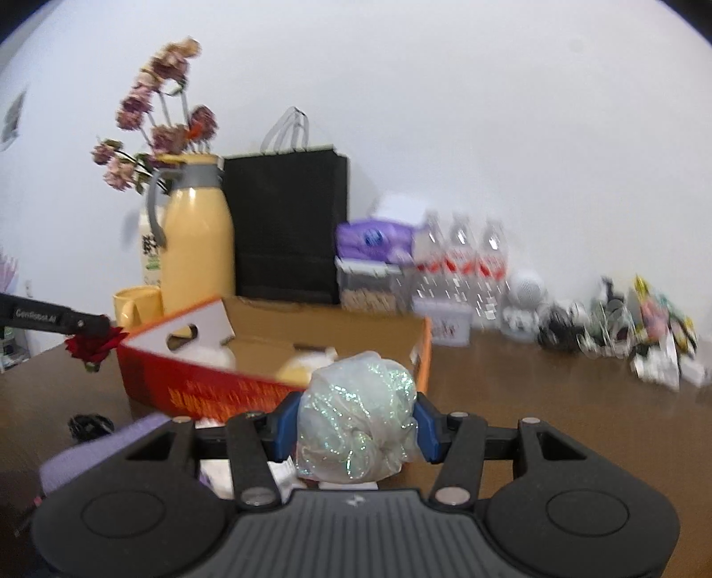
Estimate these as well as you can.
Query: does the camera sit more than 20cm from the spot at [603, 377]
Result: Yes
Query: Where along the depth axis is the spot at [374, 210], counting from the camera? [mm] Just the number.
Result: 601
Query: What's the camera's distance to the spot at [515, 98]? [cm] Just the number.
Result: 51.9
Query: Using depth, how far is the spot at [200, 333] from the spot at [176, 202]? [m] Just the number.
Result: 0.227
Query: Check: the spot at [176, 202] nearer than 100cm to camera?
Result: Yes
